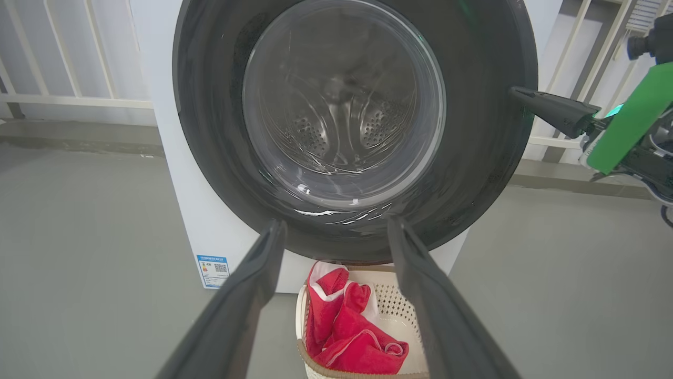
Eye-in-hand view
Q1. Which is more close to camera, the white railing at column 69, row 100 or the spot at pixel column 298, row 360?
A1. That's the spot at pixel column 298, row 360.

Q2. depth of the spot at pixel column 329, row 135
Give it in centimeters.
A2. The depth is 45.8 cm.

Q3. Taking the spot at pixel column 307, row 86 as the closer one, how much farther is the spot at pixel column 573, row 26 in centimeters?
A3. I'd say 65.7 cm.

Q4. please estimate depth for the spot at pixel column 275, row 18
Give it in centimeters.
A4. The spot at pixel column 275, row 18 sits about 33.4 cm away.

